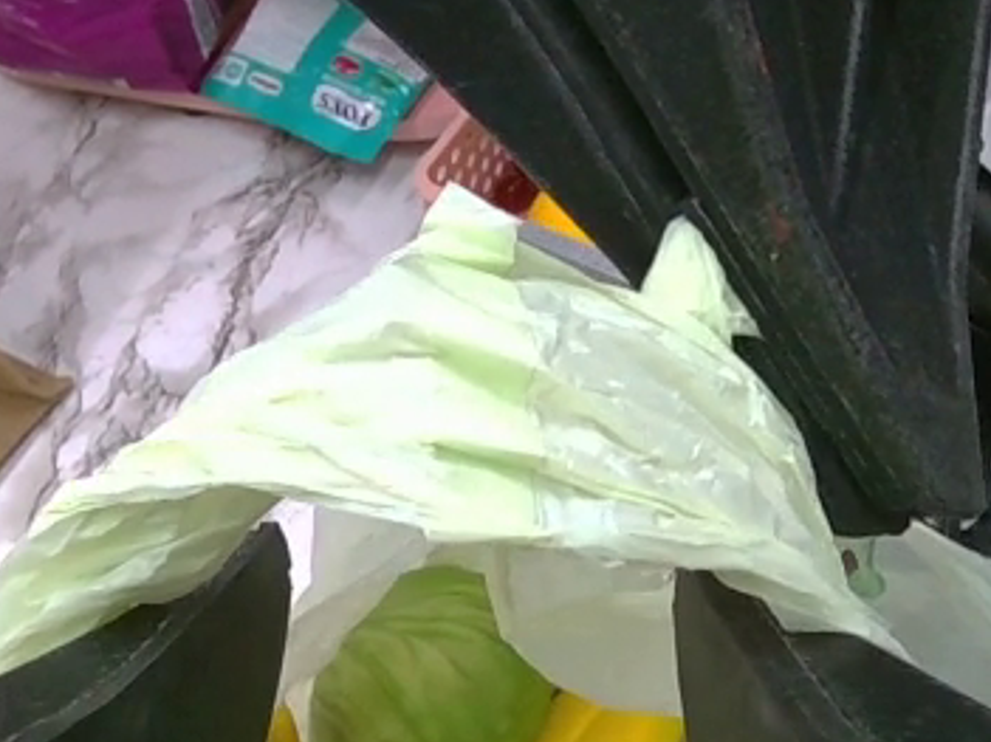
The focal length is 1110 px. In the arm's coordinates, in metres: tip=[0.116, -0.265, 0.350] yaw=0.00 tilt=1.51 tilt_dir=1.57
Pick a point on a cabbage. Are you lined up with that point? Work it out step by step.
Cabbage: at (430, 709)
Spot straight below the gripper: (488, 564)
Gap right in the picture ≈ -0.035 m
Gap up in the picture ≈ 0.080 m (as if seen from straight overhead; perspective puts the point's pixel below the landing spot)
Picture right, in the arm's axes = (cos(yaw), sin(yaw)) = (cos(0.00), sin(0.00)) = (1.000, 0.000)
Picture up, in the arm's axes = (-sin(yaw), cos(yaw)) = (0.000, 1.000)
Move = gap right * picture right + gap up * picture up = -0.035 * (1.000, 0.000) + 0.080 * (0.000, 1.000) = (-0.035, 0.080) m
New position = tip + move = (0.116, -0.265) + (-0.035, 0.080) = (0.081, -0.185) m
Length of the move = sqrt((-0.035)^2 + 0.080^2) = 0.087 m
Lined up (within 0.02 m)? 0.087 >= 0.02, so no
